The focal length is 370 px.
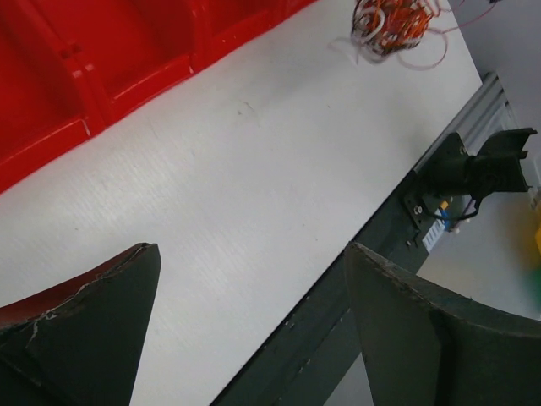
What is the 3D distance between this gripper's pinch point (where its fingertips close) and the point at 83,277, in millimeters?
66

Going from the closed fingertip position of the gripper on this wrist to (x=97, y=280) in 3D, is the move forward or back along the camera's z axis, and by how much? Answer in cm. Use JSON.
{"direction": "back", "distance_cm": 5.1}

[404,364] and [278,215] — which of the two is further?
[278,215]

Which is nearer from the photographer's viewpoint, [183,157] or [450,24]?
[183,157]

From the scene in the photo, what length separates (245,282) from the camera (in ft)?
1.408

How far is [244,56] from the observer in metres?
0.441

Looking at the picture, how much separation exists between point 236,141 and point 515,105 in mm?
662

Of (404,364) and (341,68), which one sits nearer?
(404,364)

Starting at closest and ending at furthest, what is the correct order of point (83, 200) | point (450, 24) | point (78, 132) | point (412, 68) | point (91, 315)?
1. point (91, 315)
2. point (78, 132)
3. point (83, 200)
4. point (412, 68)
5. point (450, 24)

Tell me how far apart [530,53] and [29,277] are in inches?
34.39

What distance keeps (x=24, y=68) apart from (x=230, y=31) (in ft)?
0.646

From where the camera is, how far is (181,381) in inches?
15.06

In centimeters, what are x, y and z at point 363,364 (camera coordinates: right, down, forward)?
(13.1, 23.1, 52.6)

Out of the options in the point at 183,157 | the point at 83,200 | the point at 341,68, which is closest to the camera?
the point at 83,200

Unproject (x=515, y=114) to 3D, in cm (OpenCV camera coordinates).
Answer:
(51.3, -18.5, 78.7)

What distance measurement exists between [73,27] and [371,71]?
40.5 centimetres

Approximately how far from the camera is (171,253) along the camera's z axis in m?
0.382

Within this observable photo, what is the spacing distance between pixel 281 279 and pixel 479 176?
329 mm

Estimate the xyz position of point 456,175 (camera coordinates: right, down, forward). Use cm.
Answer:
(28.5, -4.2, 57.4)

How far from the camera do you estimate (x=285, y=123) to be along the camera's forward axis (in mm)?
469

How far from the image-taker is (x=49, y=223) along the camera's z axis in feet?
1.057

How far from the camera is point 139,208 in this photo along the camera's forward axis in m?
0.367

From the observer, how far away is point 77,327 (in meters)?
0.081

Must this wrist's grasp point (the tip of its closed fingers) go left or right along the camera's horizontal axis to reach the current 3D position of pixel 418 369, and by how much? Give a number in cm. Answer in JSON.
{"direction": "right", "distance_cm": 4.2}

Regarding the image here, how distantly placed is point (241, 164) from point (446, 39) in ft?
1.598

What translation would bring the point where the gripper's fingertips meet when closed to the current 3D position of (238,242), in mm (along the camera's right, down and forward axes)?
(-29, 26, 277)

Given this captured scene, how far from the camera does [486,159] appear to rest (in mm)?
531
